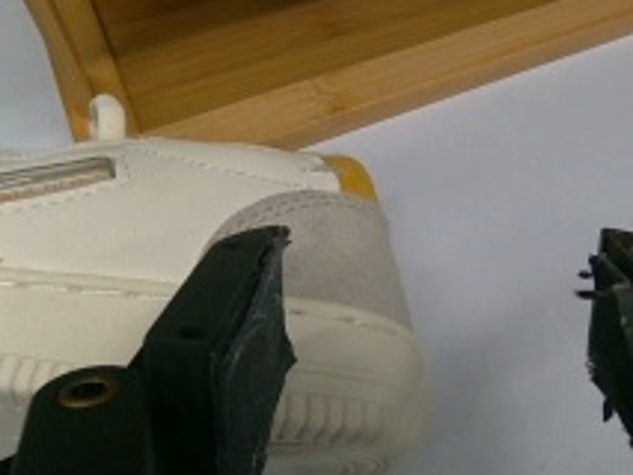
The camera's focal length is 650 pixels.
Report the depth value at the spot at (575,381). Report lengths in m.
The spot at (575,381) sits about 0.163 meters away.
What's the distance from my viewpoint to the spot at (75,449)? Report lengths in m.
Approximately 0.061 meters.
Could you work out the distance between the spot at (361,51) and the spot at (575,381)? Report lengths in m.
About 0.137 meters apart.
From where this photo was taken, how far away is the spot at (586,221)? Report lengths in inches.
Somewhere near 7.5 inches.
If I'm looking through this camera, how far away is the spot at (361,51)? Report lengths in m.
It's roughly 0.234 meters from the lens.
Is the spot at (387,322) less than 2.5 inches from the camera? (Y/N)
N
